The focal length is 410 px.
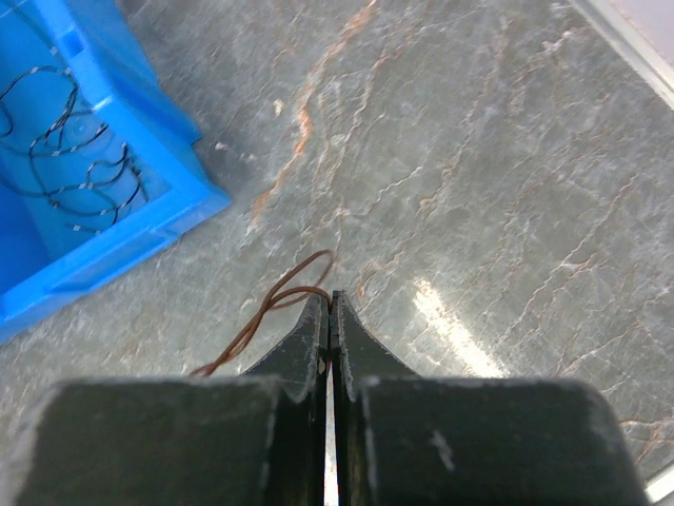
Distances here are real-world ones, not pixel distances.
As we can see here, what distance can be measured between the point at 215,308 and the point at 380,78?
187mm

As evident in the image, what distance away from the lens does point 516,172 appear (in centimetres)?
25.5

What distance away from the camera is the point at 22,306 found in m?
0.231

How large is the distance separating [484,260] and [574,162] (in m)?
0.081

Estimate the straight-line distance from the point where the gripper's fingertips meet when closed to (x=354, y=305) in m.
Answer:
0.116

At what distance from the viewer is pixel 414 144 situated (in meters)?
0.264

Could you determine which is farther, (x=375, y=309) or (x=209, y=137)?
(x=209, y=137)

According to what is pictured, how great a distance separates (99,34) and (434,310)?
23.8cm

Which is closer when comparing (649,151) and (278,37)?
(649,151)

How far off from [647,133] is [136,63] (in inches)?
12.37

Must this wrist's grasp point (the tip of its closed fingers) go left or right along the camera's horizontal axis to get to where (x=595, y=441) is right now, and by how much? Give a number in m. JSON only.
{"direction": "right", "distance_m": 0.022}

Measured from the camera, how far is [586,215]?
9.78 inches

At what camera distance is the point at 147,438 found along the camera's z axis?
31mm

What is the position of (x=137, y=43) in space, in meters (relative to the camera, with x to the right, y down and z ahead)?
(-0.140, -0.148, 0.288)

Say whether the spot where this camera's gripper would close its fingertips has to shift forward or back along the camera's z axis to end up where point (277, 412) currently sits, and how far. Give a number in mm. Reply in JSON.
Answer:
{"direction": "back", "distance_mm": 111}

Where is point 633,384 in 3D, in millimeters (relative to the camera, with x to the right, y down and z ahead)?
(176, 77, 240)

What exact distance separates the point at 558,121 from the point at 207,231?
23.6 cm

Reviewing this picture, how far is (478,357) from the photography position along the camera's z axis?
252mm

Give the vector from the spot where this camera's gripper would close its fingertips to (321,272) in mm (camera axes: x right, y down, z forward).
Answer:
(-6, -6, 117)

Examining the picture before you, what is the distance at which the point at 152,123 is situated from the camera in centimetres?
20.4

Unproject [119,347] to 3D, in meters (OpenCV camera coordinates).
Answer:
(-0.148, 0.064, 0.281)

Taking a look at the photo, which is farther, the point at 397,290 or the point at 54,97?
the point at 54,97

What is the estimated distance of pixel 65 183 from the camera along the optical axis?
11.28 inches

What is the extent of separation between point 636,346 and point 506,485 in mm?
272

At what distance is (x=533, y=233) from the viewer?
252 mm
